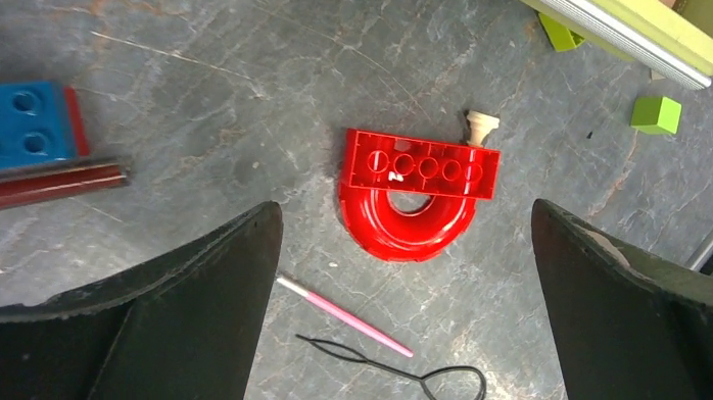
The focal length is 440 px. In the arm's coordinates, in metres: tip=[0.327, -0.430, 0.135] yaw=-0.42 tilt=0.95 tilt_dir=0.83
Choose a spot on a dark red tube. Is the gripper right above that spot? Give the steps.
Dark red tube: at (61, 183)
Going straight down, the gripper lands at: (322, 189)
Gap right in the picture ≈ -0.121 m
Gap up in the picture ≈ 0.007 m
Picture right, in the arm's axes = (cos(yaw), sin(yaw)) = (cos(-0.42), sin(-0.42)) = (0.913, -0.408)
Picture up, in the arm's axes = (-sin(yaw), cos(yaw)) = (0.408, 0.913)
Move = gap right * picture right + gap up * picture up = -0.121 * (0.913, -0.408) + 0.007 * (0.408, 0.913) = (-0.108, 0.056) m
Goal = tip + move = (0.327, -0.430) + (-0.108, 0.056) = (0.219, -0.374) m
Length of the move = sqrt((-0.108)^2 + 0.056^2) = 0.122 m
Lined up (within 0.02 m)? 0.122 >= 0.02, so no
